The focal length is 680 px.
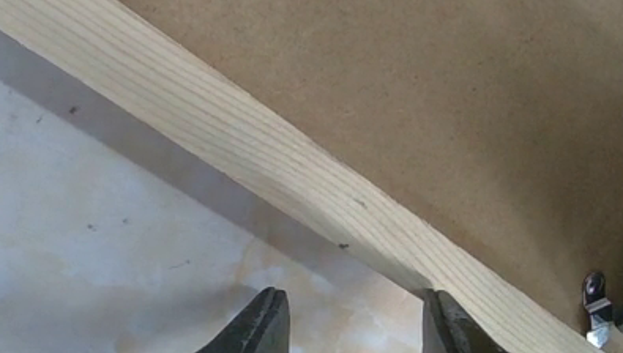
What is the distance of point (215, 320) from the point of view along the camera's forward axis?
0.501 feet

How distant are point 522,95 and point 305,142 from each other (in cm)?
5.8

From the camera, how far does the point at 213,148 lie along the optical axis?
12.4 cm

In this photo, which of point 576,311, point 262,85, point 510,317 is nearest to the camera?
point 262,85

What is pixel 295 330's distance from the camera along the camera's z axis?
160 mm

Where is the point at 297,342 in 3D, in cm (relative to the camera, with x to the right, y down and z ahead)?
(-0.3, 4.0, 16.1)

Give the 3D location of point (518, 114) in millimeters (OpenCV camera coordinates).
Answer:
(49, -14, 158)

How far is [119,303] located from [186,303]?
14 millimetres

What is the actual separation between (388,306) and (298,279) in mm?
26

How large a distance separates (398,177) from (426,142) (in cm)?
1.0

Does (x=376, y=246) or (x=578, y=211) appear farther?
(x=578, y=211)

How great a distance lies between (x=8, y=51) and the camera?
128 millimetres

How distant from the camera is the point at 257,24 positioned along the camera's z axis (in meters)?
0.13

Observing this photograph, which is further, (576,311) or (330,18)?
(576,311)

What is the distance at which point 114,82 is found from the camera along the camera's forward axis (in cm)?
11.6

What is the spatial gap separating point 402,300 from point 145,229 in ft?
0.22

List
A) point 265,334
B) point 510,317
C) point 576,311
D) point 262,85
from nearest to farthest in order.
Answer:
1. point 265,334
2. point 262,85
3. point 510,317
4. point 576,311

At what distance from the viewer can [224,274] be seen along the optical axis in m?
0.15

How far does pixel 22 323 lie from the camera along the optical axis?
0.455 feet

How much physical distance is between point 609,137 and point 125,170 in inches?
4.60

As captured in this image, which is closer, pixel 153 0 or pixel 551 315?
pixel 153 0

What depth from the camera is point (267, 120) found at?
0.13 meters

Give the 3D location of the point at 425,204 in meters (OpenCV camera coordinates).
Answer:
(0.026, 0.006, 0.154)
